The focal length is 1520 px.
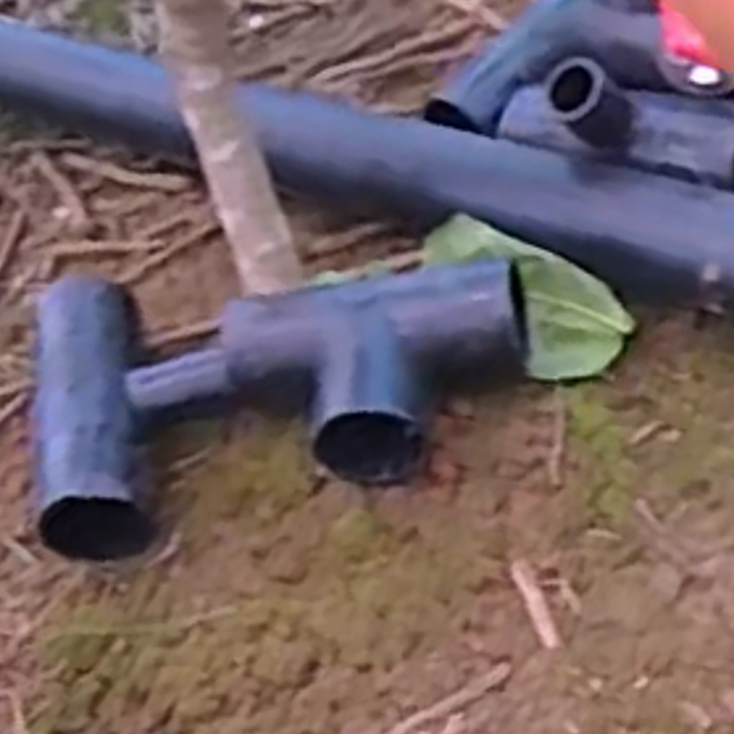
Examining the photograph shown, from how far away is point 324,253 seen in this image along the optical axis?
1352mm

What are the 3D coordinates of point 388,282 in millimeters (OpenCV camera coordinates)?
(17, -66, 1218)

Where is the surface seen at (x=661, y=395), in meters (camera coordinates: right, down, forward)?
(0.230, 0.023, 1.179)

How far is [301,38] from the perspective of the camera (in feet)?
5.347

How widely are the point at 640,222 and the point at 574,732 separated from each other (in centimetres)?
44.7

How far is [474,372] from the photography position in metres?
1.159

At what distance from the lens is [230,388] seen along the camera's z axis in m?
1.220

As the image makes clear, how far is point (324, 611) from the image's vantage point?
3.606 ft

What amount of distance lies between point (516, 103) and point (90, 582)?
0.548 meters

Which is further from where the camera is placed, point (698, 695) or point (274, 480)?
point (274, 480)

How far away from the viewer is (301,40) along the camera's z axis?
5.331 feet

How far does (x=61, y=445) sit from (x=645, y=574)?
454mm

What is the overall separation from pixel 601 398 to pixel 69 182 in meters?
0.656

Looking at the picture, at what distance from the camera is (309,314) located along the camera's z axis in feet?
3.832

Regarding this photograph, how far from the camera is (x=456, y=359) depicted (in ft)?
3.756

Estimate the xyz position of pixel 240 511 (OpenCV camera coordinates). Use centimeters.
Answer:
(-9.9, 11.4, 119.6)

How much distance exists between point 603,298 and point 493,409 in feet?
0.410

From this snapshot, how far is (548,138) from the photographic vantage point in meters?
1.301

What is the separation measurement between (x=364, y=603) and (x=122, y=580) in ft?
0.639
